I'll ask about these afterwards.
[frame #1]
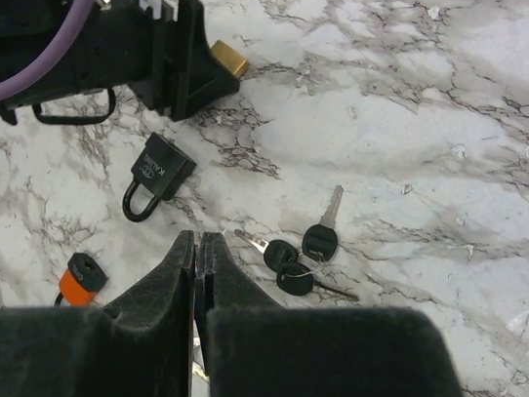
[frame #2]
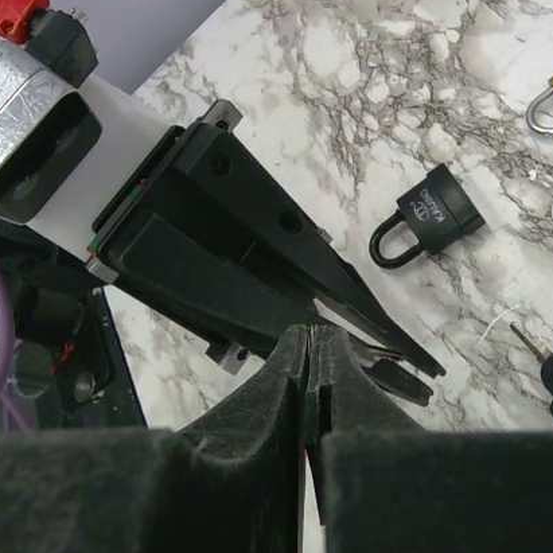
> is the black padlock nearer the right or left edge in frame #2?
right
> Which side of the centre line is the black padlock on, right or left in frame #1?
left
